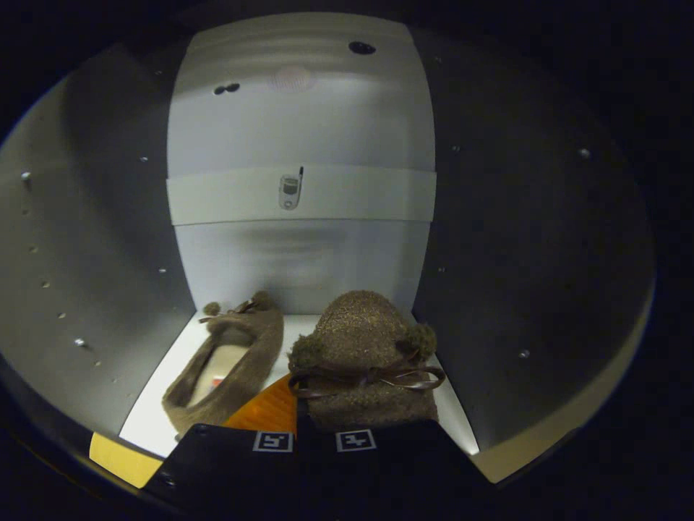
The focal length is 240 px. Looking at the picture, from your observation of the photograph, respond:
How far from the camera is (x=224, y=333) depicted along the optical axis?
215 mm

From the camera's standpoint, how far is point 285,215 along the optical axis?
26.8cm

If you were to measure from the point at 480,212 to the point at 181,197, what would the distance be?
33.3 cm

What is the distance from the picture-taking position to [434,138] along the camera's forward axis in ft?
0.79

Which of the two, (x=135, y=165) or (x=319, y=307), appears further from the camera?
(x=319, y=307)

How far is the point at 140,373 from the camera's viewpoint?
151mm

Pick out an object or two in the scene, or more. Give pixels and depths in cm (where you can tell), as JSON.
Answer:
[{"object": "pale crossbar", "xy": [353, 193], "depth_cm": 26.4}, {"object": "white cabinet floor", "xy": [150, 419]}, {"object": "open shoe cabinet", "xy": [85, 239]}]

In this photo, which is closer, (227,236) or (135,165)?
(135,165)

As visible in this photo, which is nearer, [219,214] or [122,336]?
[122,336]

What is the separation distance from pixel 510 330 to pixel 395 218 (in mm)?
195

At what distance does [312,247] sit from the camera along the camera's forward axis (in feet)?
0.95

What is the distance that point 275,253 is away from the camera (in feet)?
0.95

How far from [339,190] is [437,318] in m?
0.21

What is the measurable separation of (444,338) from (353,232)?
0.587 ft

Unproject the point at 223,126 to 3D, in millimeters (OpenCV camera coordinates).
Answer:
(-138, -186, 208)

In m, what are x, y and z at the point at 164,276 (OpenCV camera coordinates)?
(-0.229, 0.020, 0.234)

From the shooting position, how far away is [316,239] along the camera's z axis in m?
0.29

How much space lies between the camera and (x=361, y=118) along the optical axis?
0.739 ft
